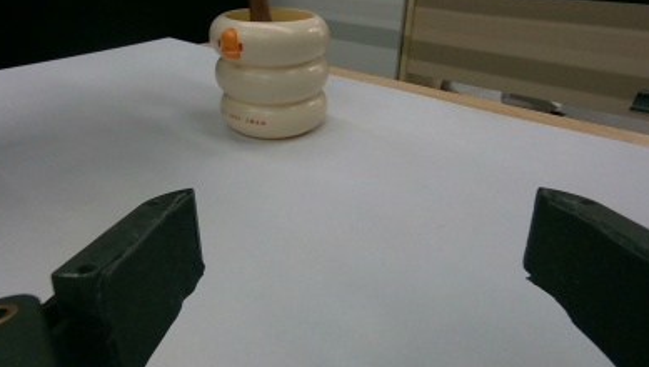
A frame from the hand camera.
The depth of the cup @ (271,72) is 29.7 centimetres.
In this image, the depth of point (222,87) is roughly 31.9 centimetres.
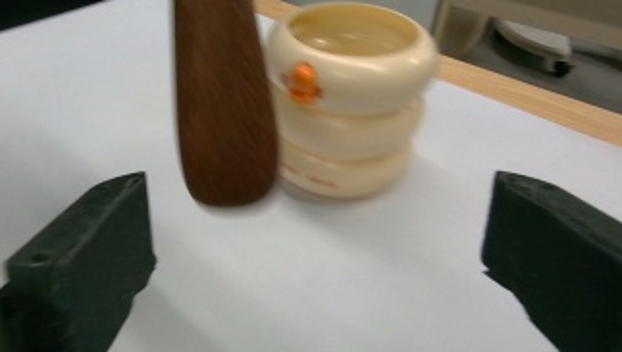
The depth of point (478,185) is 30.0 centimetres.
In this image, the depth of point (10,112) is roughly 32.8 centimetres.
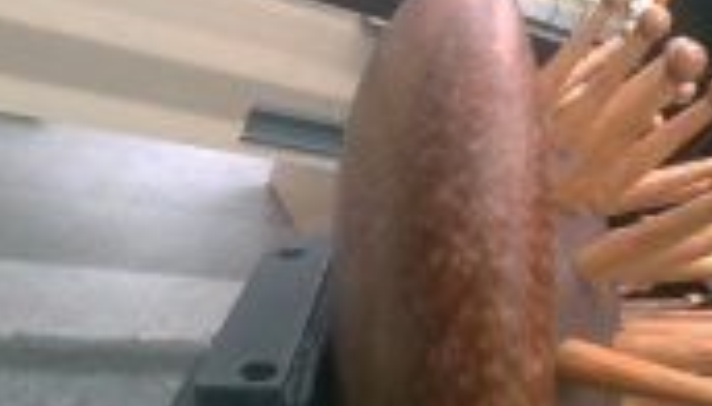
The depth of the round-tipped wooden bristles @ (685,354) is 9.2 centimetres.
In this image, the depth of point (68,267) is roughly 159.5 centimetres.
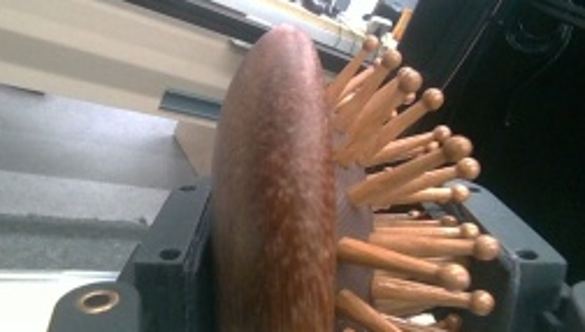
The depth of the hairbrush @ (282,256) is 7.1 centimetres.
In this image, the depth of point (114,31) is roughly 123.6 centimetres.
